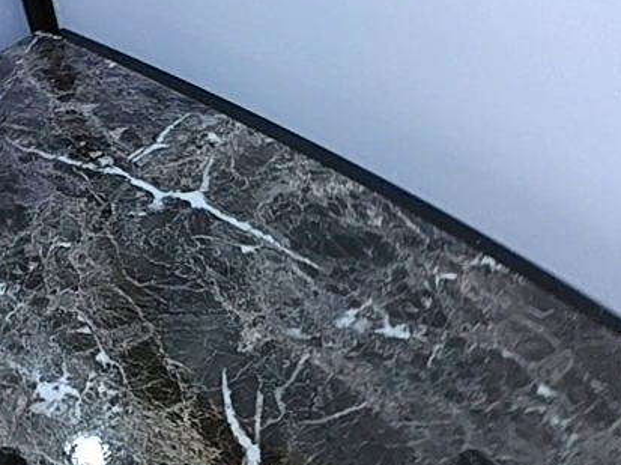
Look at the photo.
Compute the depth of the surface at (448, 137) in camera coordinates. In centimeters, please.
About 33.9 cm.
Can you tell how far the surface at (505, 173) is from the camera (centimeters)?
Maybe 32.7 cm.
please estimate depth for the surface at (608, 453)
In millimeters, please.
The depth is 244 mm.
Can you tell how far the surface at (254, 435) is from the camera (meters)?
Its depth is about 0.244 m.
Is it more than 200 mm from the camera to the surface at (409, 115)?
Yes
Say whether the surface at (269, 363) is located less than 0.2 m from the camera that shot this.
No
